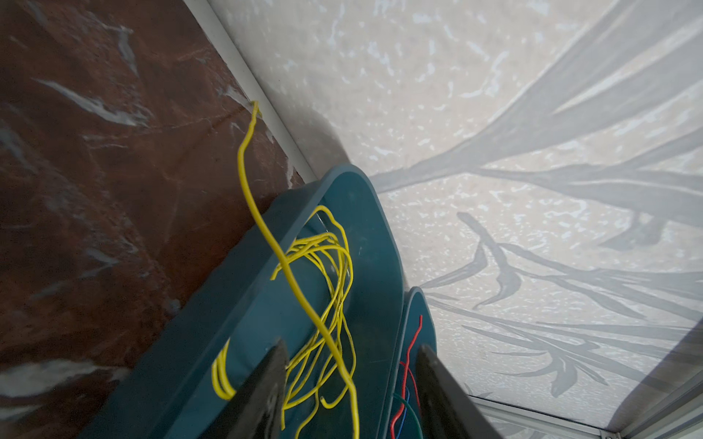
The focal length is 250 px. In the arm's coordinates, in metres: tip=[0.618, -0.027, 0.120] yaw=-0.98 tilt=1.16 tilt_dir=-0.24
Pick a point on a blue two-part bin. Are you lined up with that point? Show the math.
Blue two-part bin: at (164, 403)
Spot straight below the gripper: (196, 331)
Offset right in the picture ≈ -0.041 m
Offset up in the picture ≈ -0.007 m
Picture right, in the arm's axes = (cos(yaw), sin(yaw)) = (cos(-0.98), sin(-0.98)) = (0.557, -0.830)
Picture up, in the arm's axes = (-sin(yaw), cos(yaw)) = (0.830, 0.557)
Move = offset right × picture right + offset up × picture up = -0.041 × (0.557, -0.830) + (-0.007) × (0.830, 0.557) = (-0.029, 0.030) m
New position = tip + move = (0.618, -0.027) + (-0.029, 0.030) = (0.589, 0.003) m
Length of the move = √((-0.029)² + 0.030²) = 0.042 m
Lined up (within 0.02 m)? 0.042 ≥ 0.02, so no
